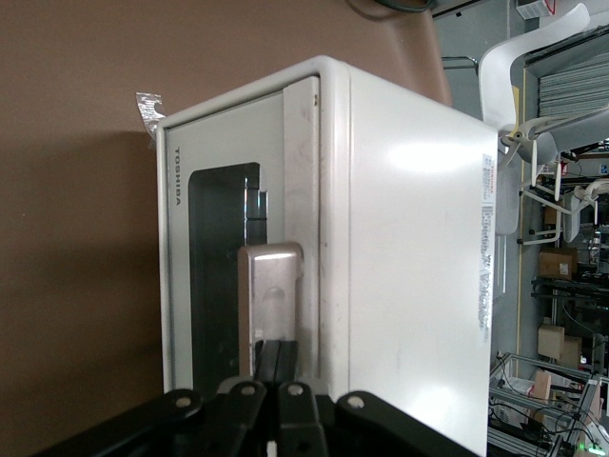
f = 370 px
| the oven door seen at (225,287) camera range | 8.6 inches |
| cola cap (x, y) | cola cap not found |
